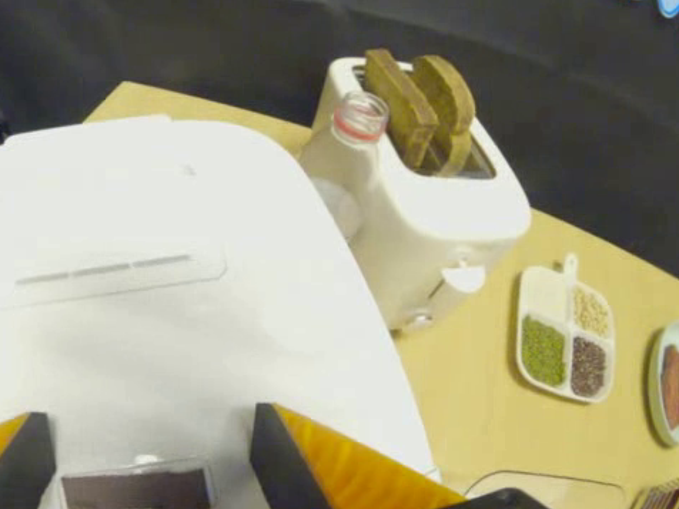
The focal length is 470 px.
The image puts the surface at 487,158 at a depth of 398mm.
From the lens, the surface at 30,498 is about 103mm away.
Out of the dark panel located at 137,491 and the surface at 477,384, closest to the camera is the dark panel located at 137,491.
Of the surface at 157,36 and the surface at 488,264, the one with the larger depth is the surface at 157,36.
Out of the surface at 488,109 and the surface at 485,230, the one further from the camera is the surface at 488,109.
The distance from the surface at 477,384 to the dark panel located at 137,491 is 401mm.
